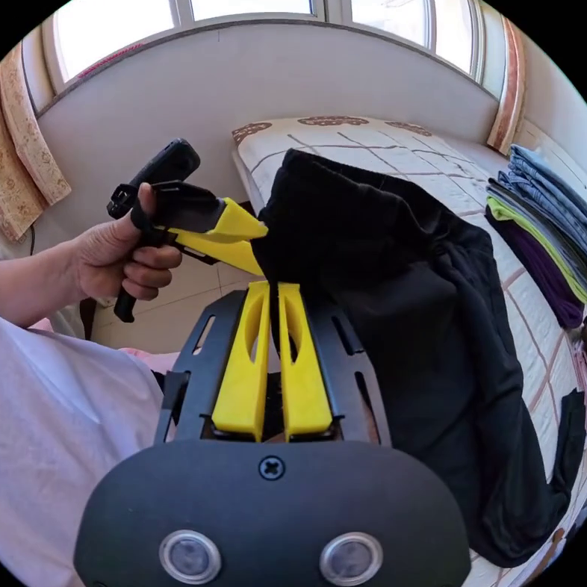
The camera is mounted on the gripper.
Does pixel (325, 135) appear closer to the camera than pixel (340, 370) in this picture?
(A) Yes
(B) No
B
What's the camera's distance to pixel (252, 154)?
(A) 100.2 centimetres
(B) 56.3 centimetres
B
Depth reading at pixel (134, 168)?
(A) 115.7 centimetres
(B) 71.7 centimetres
B
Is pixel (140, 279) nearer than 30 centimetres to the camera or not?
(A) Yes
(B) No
A
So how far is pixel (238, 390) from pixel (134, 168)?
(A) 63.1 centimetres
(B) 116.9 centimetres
B
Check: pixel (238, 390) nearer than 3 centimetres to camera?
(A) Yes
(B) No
B
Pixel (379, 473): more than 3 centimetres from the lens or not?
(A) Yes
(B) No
A
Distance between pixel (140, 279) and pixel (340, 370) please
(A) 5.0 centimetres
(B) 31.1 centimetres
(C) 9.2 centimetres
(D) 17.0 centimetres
D
